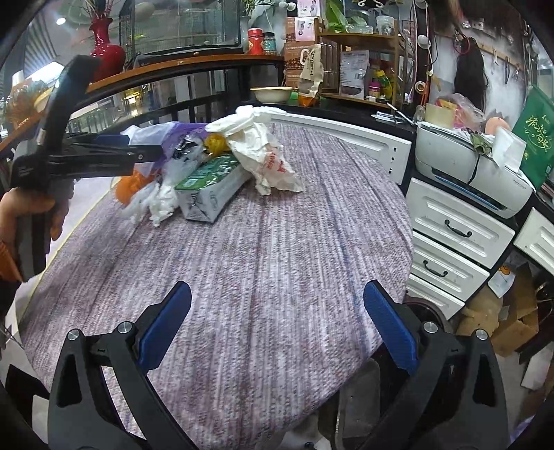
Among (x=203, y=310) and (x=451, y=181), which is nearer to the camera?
(x=203, y=310)

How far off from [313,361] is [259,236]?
134 mm

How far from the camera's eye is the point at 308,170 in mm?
341

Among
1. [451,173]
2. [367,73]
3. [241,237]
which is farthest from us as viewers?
[367,73]

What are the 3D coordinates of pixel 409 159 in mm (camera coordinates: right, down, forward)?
(397, -194, 535)

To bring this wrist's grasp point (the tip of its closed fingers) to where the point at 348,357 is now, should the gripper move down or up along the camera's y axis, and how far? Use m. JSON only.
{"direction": "down", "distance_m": 0.056}

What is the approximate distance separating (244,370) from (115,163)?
7.55 inches

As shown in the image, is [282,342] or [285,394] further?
[282,342]

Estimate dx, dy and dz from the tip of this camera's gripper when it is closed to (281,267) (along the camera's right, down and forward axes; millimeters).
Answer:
(2, 3, 60)

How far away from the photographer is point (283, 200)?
0.272 m

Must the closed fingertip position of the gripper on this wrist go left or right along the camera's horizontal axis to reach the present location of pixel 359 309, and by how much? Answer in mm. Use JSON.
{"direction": "right", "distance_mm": 63}

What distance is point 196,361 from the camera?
12.0cm

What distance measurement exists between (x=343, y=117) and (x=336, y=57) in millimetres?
406

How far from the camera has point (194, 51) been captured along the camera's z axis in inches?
26.02

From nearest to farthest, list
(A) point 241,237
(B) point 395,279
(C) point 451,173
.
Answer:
1. (B) point 395,279
2. (A) point 241,237
3. (C) point 451,173

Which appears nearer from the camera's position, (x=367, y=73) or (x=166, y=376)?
(x=166, y=376)

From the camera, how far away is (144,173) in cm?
24.1

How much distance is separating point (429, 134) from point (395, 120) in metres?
0.175

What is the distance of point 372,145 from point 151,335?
68.7cm

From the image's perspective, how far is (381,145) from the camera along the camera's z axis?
22.21 inches

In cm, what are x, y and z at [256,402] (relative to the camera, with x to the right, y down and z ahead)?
(-1.4, 11.3, 9.9)

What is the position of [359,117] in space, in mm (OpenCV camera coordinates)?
(256, -337, 580)

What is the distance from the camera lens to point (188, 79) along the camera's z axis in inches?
44.50

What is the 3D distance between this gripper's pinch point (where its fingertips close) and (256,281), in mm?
53

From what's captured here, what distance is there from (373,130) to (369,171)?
32.5 centimetres

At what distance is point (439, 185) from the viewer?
50.1cm

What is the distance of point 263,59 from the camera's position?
0.870 metres
